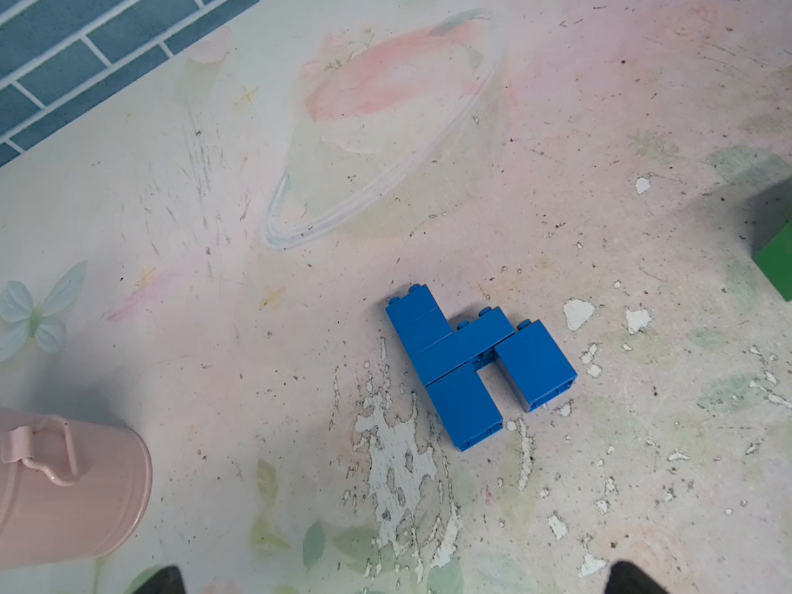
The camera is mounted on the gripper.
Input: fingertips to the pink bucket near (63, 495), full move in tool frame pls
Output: Left: 7.9 in, down: 4.5 in, forward: 5.0 in
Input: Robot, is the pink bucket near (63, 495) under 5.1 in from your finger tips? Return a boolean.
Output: False
